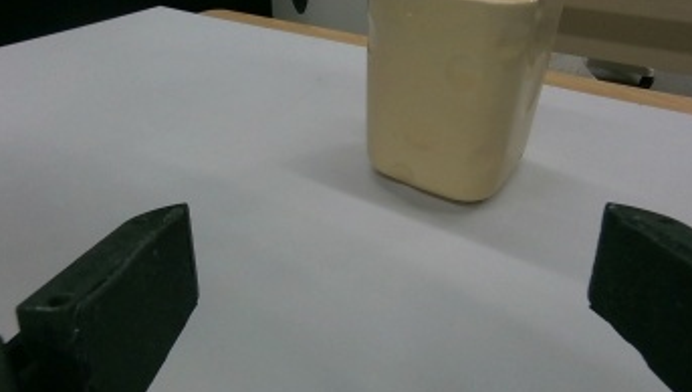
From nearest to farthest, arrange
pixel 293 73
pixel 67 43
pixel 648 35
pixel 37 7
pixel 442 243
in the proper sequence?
pixel 442 243
pixel 293 73
pixel 67 43
pixel 37 7
pixel 648 35

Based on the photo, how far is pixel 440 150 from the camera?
22.5cm

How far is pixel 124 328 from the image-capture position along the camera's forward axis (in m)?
0.07

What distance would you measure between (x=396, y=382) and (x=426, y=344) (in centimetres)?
2.1

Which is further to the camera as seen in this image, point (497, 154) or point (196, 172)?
point (196, 172)

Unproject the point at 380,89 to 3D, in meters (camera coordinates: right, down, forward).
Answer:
(0.018, -0.056, 0.231)

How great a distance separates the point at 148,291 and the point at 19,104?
0.39 metres

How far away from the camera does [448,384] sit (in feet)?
0.52

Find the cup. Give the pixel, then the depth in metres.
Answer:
(456, 73), 0.198 metres

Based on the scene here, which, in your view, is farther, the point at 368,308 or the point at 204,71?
the point at 204,71

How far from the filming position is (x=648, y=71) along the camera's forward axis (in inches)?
72.42

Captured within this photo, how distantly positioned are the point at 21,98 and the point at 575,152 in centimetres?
44.2

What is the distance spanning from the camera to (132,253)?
0.07 m

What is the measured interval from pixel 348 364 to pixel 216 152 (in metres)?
0.18

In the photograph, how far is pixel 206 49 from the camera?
471mm

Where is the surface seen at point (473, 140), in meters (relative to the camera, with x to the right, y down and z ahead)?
(0.062, -0.027, 0.213)

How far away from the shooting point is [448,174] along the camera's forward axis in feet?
0.76

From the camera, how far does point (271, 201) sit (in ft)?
0.83
